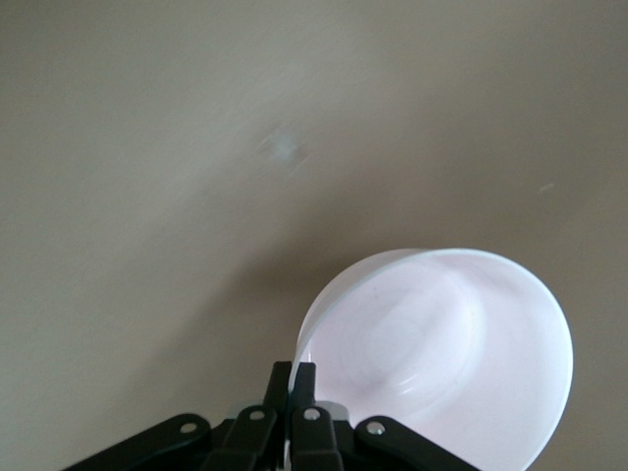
What's the camera's distance to the pink bowl at (x=444, y=354)? Reply in plain English.
Around 21.4 cm.
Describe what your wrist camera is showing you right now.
My gripper's jaws are closed on the edge of a pale, hollow container, with its open side in view. Behind it is a plain, beige-grey surface with a shadow and a few light marks.
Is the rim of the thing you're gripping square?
No, its rim is round.
How far does the camera sit from the surface at (x=327, y=168)? Reply in plain English.
Approximately 26.7 cm.
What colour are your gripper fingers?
Black, with silvery screws
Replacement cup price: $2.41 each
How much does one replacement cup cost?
One replacement cup costs $2.41.
Depth to the surface at (x=159, y=305), please. Reply in plain English.
It's about 26.9 cm away.
